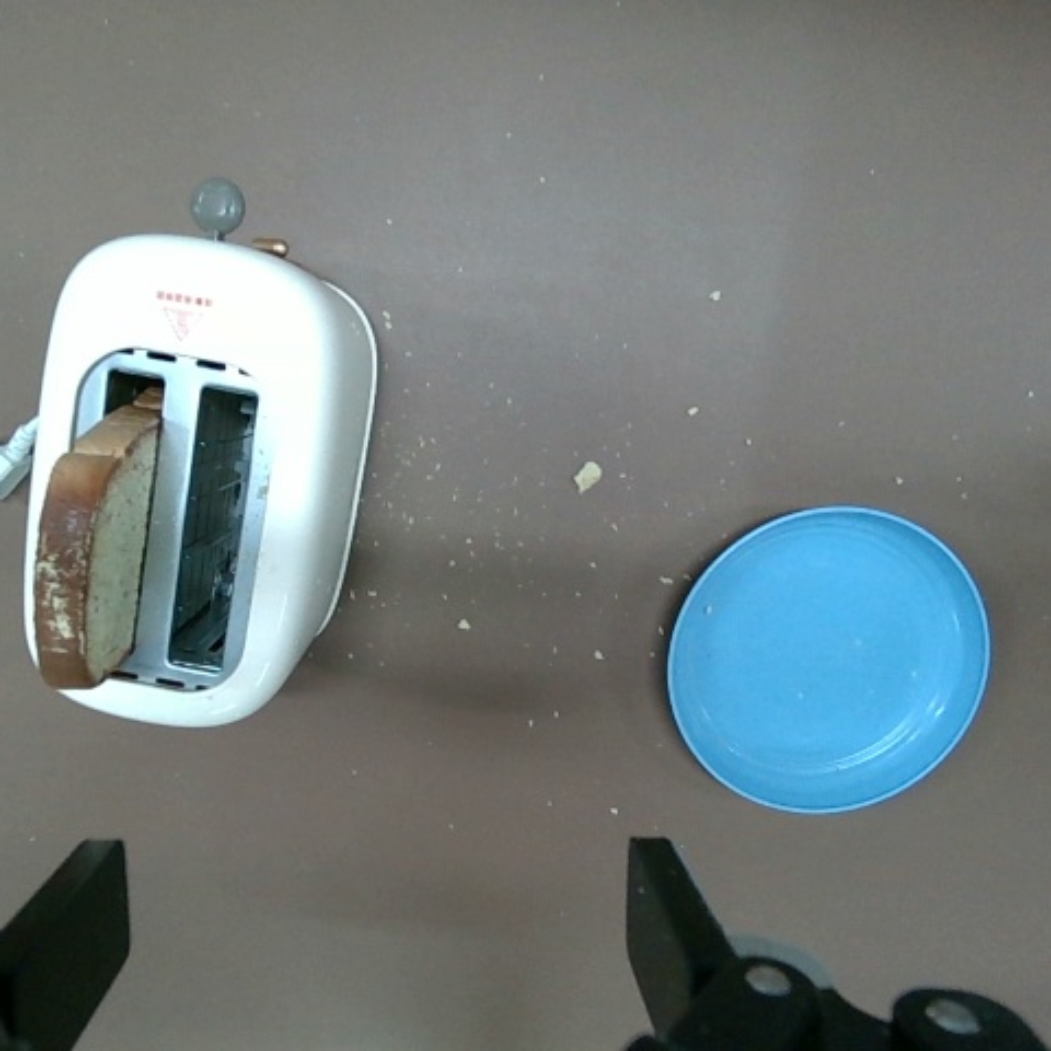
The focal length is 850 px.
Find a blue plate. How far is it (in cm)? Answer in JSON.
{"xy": [833, 640], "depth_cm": 53.6}
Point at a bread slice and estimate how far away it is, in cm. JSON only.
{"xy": [93, 524], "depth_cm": 30.7}
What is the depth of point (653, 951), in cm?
13.1
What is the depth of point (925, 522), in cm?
52.6
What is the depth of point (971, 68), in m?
0.478
